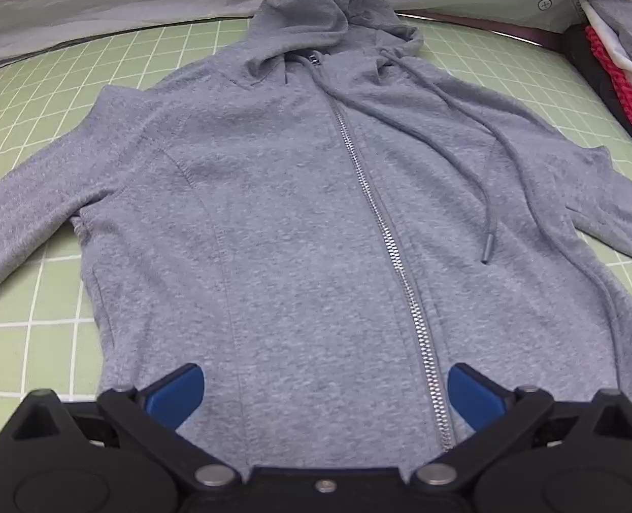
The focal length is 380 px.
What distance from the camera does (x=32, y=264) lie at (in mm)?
208

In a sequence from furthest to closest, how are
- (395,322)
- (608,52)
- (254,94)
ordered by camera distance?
(608,52), (254,94), (395,322)

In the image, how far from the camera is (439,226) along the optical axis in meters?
0.241

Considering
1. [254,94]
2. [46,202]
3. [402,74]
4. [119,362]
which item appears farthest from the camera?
[402,74]

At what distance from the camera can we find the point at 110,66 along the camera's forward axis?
35.7 centimetres

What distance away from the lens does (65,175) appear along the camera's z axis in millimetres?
247

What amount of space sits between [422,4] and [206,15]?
0.310m

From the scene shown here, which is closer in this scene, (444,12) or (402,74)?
(402,74)

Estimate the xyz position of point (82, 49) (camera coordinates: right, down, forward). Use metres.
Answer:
(-0.325, -0.289, 0.390)

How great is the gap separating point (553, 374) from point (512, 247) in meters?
0.089

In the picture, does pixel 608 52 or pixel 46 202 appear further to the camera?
pixel 608 52

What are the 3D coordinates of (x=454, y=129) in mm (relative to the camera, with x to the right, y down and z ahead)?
(116, -109, 292)

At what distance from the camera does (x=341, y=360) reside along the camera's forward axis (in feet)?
0.597

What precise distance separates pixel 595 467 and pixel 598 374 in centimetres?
18.4

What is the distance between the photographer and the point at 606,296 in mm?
195

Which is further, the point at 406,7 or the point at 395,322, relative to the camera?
the point at 406,7

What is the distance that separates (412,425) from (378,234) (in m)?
0.118

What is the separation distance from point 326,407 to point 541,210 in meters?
0.217

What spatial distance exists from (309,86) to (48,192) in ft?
0.780

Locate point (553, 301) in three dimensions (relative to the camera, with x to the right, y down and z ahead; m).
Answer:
(0.152, 0.028, 0.205)

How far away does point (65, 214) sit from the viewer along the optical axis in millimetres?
215

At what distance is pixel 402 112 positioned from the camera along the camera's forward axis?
0.298 m

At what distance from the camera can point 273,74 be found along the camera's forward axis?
0.319 m
